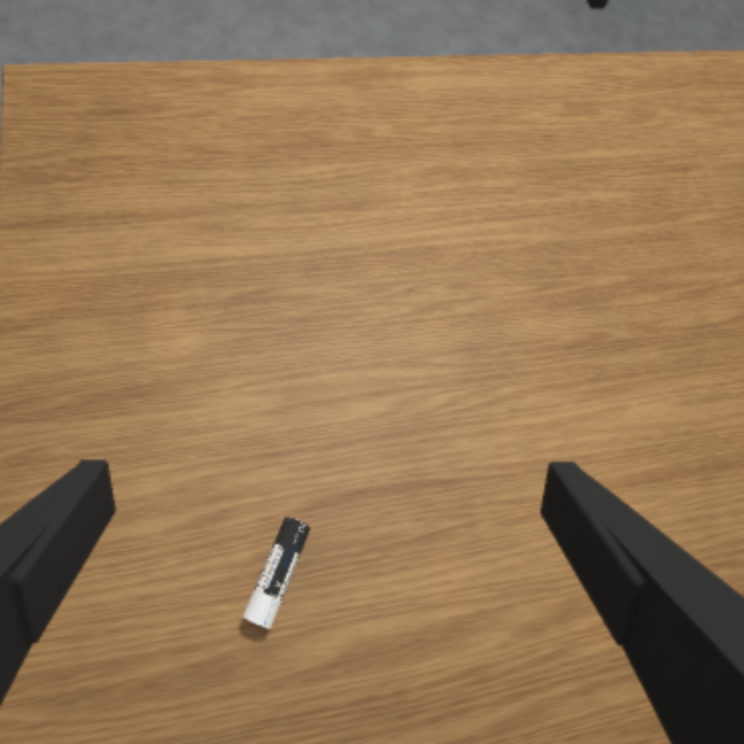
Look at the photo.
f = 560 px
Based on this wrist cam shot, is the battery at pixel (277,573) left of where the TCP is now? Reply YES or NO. YES
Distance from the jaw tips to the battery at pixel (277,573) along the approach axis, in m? ~0.161 meters
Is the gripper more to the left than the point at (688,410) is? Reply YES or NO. YES
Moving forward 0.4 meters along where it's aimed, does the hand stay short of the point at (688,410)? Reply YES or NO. NO
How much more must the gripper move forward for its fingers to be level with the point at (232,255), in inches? ~13.3 inches
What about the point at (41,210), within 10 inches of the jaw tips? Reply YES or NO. NO
